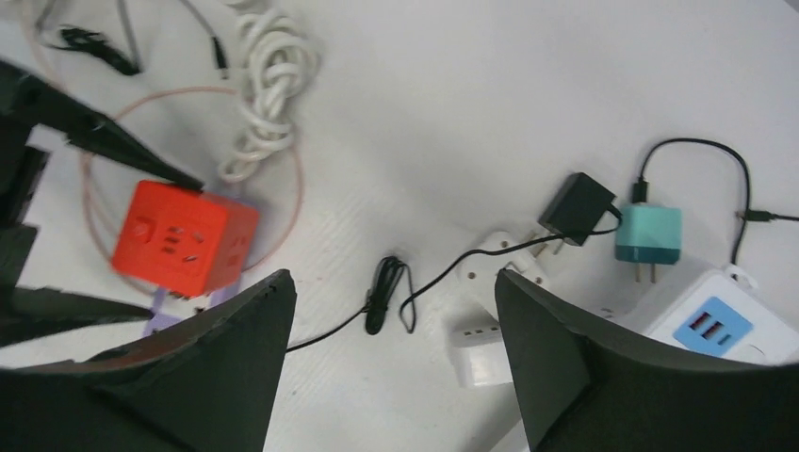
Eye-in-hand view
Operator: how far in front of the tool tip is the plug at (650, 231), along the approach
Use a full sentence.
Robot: The fingertips would draw level with the plug at (650, 231) after a forward move of 4.6 in.
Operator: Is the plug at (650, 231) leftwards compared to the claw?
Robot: no
